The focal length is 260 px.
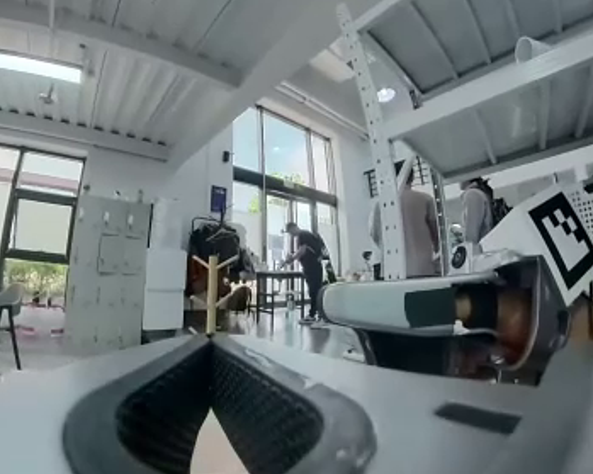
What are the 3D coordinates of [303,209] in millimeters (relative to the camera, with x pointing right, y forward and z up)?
(170, 6149, 633)

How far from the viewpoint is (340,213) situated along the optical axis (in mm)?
6861

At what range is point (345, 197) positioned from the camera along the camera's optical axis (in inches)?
268.53

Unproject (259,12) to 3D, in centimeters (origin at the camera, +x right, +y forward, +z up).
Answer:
(-15.7, 155.8, 171.3)

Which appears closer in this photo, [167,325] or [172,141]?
[167,325]

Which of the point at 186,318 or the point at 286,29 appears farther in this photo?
the point at 186,318

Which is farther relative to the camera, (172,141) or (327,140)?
(327,140)

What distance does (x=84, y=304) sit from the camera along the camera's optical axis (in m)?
2.143

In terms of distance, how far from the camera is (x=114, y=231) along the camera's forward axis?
8.103ft

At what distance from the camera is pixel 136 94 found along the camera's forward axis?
2161 millimetres

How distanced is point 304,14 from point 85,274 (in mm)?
3266

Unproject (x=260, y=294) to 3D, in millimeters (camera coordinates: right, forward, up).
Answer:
(-566, 4304, -978)

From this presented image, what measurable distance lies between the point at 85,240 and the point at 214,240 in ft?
5.448

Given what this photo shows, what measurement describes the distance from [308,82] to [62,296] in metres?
6.496

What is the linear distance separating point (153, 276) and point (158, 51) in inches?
97.31

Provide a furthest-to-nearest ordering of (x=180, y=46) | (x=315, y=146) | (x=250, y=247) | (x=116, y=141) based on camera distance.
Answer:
(x=315, y=146), (x=250, y=247), (x=116, y=141), (x=180, y=46)

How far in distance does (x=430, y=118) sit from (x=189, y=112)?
2.937m

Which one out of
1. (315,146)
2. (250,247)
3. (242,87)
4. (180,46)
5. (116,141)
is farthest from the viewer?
(315,146)

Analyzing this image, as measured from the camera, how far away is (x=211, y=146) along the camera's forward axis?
4144 millimetres

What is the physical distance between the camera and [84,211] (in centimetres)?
221.2

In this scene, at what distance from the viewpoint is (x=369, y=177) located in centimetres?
761.4

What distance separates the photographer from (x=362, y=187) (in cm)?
743.4

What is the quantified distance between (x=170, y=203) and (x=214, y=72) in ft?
5.962
